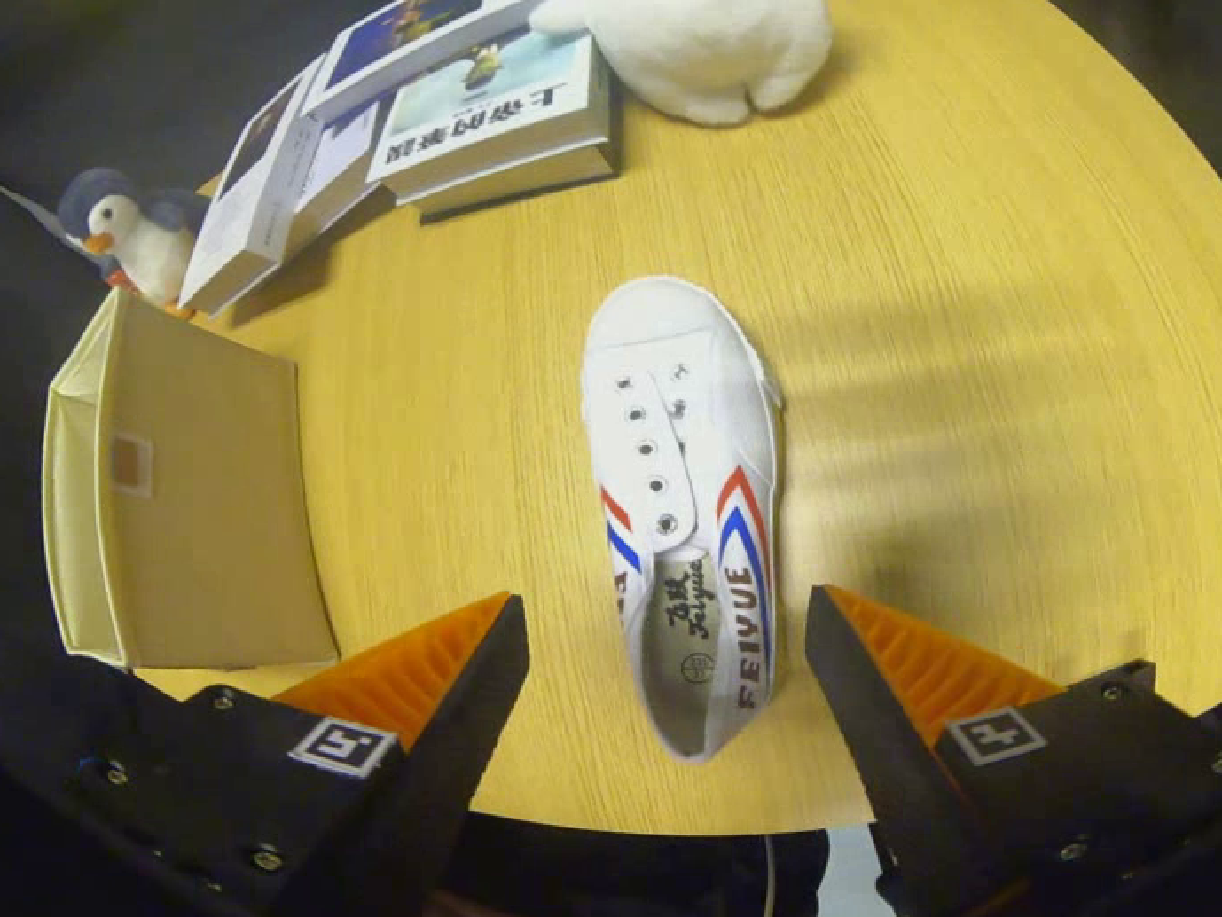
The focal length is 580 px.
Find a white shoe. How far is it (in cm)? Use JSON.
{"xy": [681, 493], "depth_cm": 24.0}
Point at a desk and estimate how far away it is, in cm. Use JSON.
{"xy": [1020, 336], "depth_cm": 25.8}
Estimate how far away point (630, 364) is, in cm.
27.0
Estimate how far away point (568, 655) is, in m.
0.28
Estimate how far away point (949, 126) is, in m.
0.30
